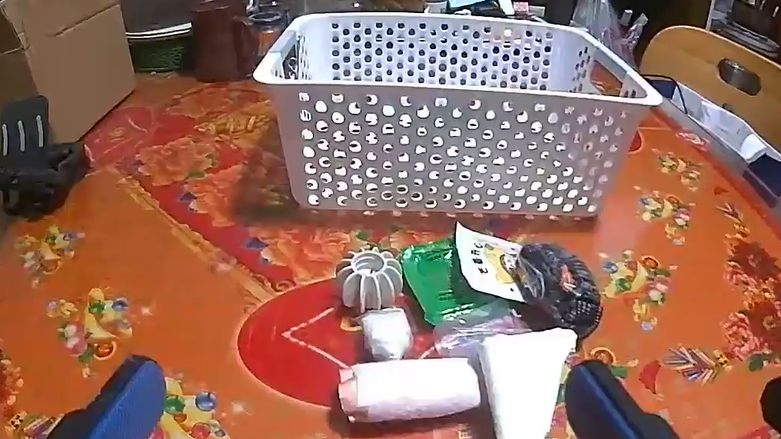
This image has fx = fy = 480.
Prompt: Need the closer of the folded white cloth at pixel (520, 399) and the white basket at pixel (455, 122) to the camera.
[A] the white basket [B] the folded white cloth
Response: [B]

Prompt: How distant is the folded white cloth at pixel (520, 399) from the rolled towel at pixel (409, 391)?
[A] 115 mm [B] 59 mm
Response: [B]

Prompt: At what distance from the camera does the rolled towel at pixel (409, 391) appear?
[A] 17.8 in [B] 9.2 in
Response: [B]

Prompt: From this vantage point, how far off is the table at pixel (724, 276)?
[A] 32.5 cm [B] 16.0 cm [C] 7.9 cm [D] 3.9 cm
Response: [A]

